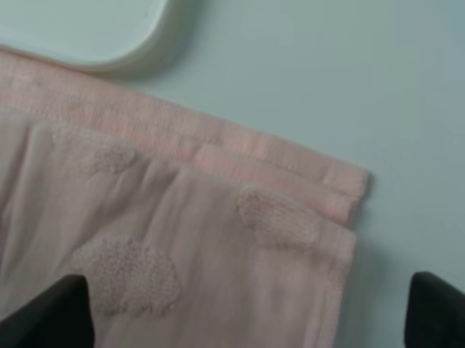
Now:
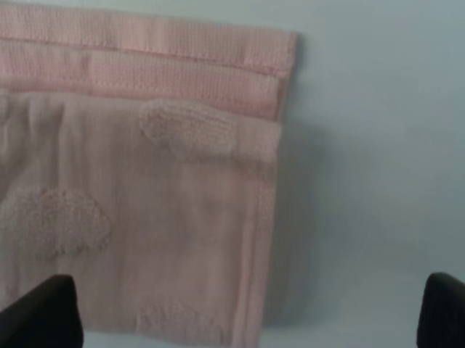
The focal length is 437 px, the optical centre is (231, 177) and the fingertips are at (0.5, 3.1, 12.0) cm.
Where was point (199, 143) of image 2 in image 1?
[285, 229]
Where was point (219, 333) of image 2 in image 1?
out of view
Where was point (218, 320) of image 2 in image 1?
out of view
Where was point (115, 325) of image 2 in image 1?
out of view
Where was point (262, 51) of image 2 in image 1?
[340, 177]
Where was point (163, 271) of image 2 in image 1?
out of view
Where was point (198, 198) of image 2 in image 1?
[268, 284]
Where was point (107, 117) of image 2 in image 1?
[213, 188]
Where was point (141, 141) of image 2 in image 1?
[233, 216]
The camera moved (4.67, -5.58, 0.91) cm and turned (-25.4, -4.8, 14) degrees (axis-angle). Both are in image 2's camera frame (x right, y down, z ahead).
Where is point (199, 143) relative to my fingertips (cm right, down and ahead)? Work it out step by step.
Same point in image 1: (285, 229)
Lens distortion: small
With the camera's turn undone = (285, 229) rotated by (25.4, 4.8, -14) degrees = (314, 10)
Disparity in y = 10 - 143 = -133 px
Pixels from centre = 10 - 177 = -167 px
Depth = (focal length * move down - pixels from centre * move ahead) / disparity = (437 * (-5.58) - (-167) * 0.91) / (-133) = (-2438.46 - (-151.97)) / (-133) = -2286.49 / (-133) = 17.2 cm
Right of the camera = (x - centre x) * depth / focal length = (199 - 231) * 17.2 / 437 = -1.3 cm
Down from the camera = (y - centre y) * depth / focal length = (143 - 177) * 17.2 / 437 = -1.3 cm
From the fingertips = (right, down, depth) - fingertips = (-1.3, -1.3, 17.2) - (0.5, 3.1, 12.0) = (-1.8, -4.4, 5.2) cm
Between the fingers? no
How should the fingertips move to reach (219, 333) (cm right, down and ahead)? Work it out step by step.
Same point in image 1: out of view, so can't triangulate
Depth ~ 18.5 cm
Right of the camera = (x - centre x) * depth / focal length = (219 - 231) * 18.5 / 437 = -0.5 cm
Down from the camera = (y - centre y) * depth / focal length = (333 - 177) * 18.5 / 437 = 6.6 cm
From the fingertips = (right, down, depth) - fingertips = (-0.5, 6.6, 18.5) - (0.5, 3.1, 12.0) = (-1.0, 3.5, 6.5) cm
Between the fingers? no
